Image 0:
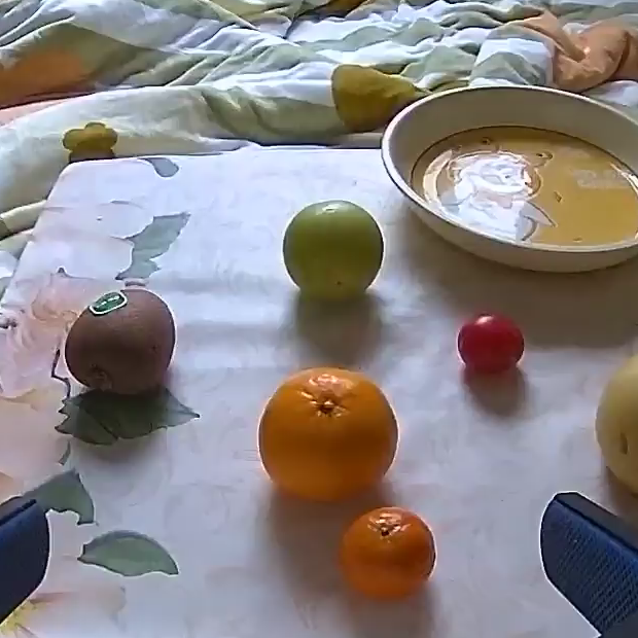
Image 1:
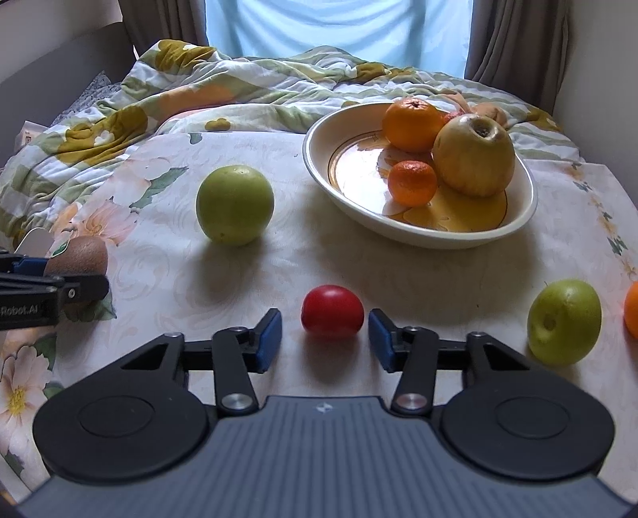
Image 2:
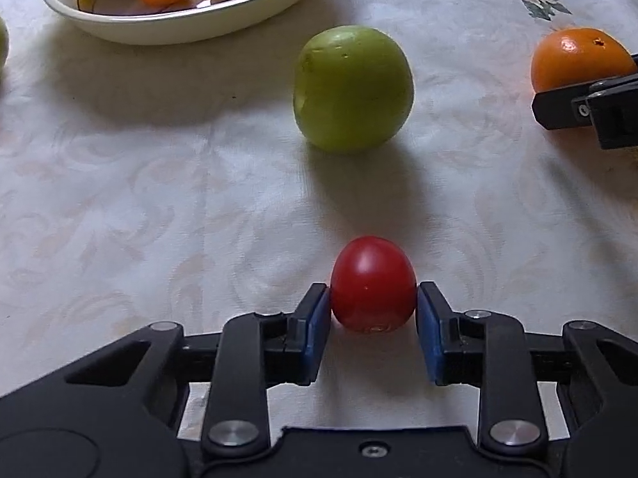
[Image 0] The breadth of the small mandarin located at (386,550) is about 3.7 cm.
